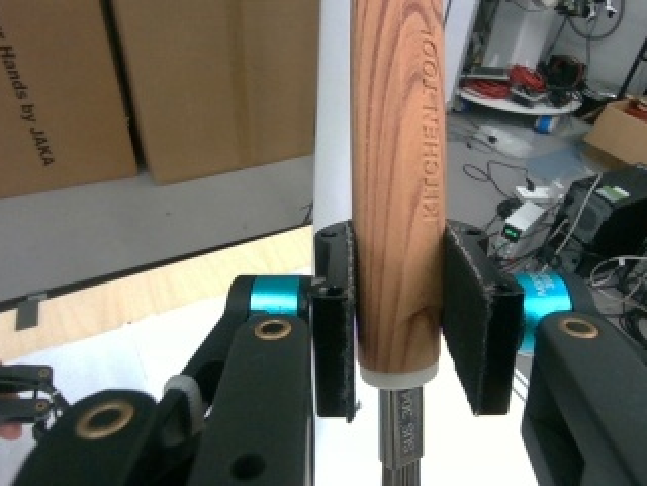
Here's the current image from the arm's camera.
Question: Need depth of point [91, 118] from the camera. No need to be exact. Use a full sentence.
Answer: The distance from the camera to point [91, 118] comes out to 5 feet.

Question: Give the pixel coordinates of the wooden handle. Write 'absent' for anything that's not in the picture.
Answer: [395, 183]

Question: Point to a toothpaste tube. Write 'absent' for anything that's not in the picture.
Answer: absent

